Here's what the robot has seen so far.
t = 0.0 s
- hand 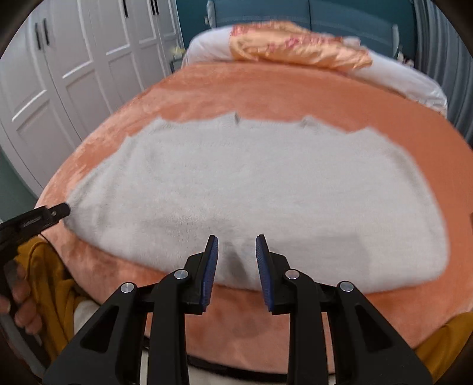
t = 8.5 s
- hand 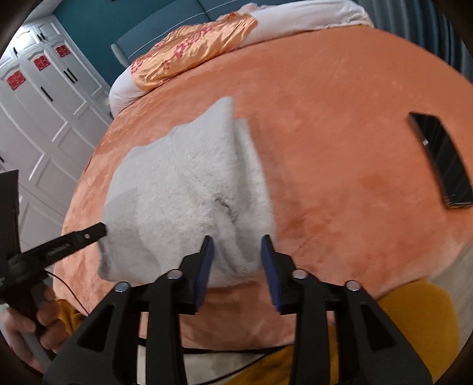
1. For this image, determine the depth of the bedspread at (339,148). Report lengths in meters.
0.196
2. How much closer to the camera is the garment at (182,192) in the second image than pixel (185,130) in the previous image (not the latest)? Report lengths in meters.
0.116
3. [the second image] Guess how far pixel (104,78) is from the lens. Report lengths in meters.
1.413
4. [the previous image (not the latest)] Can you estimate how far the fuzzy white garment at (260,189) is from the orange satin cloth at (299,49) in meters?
0.879
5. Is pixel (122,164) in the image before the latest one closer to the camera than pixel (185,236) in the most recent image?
No.
